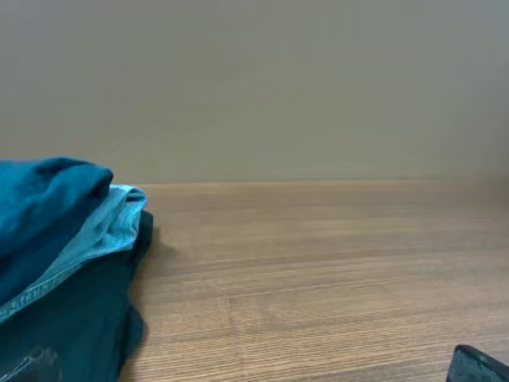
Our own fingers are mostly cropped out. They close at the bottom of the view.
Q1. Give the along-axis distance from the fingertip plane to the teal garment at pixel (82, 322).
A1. Still 16.6 cm.

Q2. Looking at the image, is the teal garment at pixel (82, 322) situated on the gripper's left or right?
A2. From what I can see, left.

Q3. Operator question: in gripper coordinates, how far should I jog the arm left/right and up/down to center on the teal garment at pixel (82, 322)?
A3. The gripper should go 13.2 cm left and 12.6 cm down.

